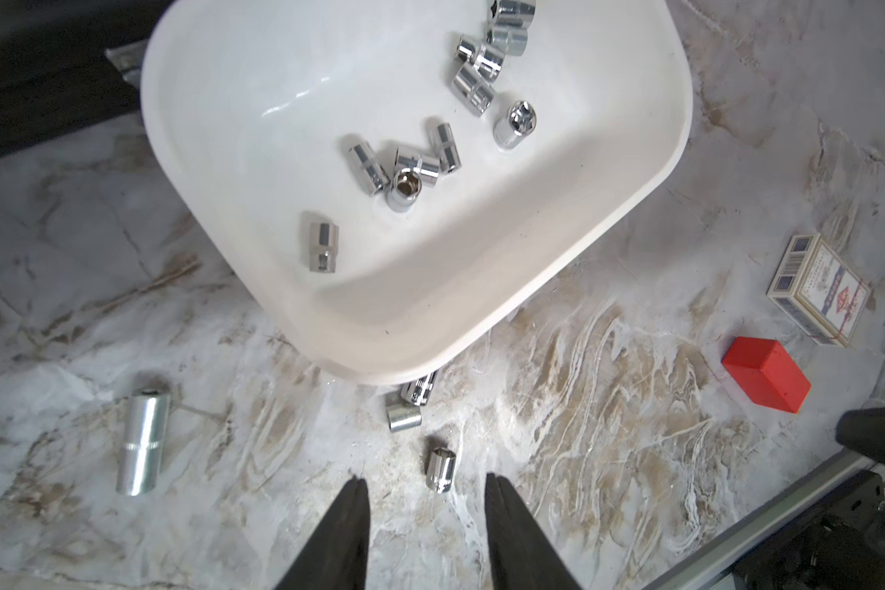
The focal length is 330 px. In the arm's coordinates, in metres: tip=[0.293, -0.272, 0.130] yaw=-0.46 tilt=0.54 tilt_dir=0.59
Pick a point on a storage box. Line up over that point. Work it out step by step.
Storage box: at (816, 289)
Spot straight below the gripper: (375, 390)
Offset right in the image ≈ 0.371 m
Offset up in the image ≈ 0.062 m
Image right, in the arm's axes = (cos(yaw), sin(yaw)) = (cos(-0.46), sin(-0.46)) = (0.896, -0.444)
Image up, in the arm's axes = (-sin(yaw), cos(yaw)) = (0.444, 0.896)
Move = offset right · image right + offset up · image up = 0.371 · (0.896, -0.444) + 0.062 · (0.444, 0.896) = (0.360, -0.109) m
New position = tip + move = (0.293, -0.272) + (0.360, -0.109) = (0.653, -0.381) m
Distance to move = √(0.360² + (-0.109)²) = 0.376 m
Lined up already (within 0.02 m)? 0.376 ≥ 0.02, so no
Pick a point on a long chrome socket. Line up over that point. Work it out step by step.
Long chrome socket: at (472, 89)
Spot straight below the gripper: (375, 390)
Offset right in the image ≈ 0.055 m
Offset up in the image ≈ 0.172 m
Image right, in the arm's axes = (cos(yaw), sin(yaw)) = (cos(-0.46), sin(-0.46)) = (0.896, -0.444)
Image up, in the arm's axes = (-sin(yaw), cos(yaw)) = (0.444, 0.896)
Move = offset right · image right + offset up · image up = 0.055 · (0.896, -0.444) + 0.172 · (0.444, 0.896) = (0.126, 0.130) m
New position = tip + move = (0.293, -0.272) + (0.126, 0.130) = (0.419, -0.142) m
Distance to move = √(0.126² + 0.130²) = 0.181 m
Lined up already (within 0.02 m)? 0.181 ≥ 0.02, so no
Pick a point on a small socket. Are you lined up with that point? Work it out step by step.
Small socket: at (324, 232)
Spot straight below the gripper: (375, 390)
Offset right in the image ≈ -0.030 m
Offset up in the image ≈ 0.088 m
Image right, in the arm's axes = (cos(yaw), sin(yaw)) = (cos(-0.46), sin(-0.46)) = (0.896, -0.444)
Image up, in the arm's axes = (-sin(yaw), cos(yaw)) = (0.444, 0.896)
Move = offset right · image right + offset up · image up = -0.030 · (0.896, -0.444) + 0.088 · (0.444, 0.896) = (0.012, 0.092) m
New position = tip + move = (0.293, -0.272) + (0.012, 0.092) = (0.305, -0.180) m
Distance to move = √(0.012² + 0.092²) = 0.093 m
Lined up (within 0.02 m)? 0.093 ≥ 0.02, so no
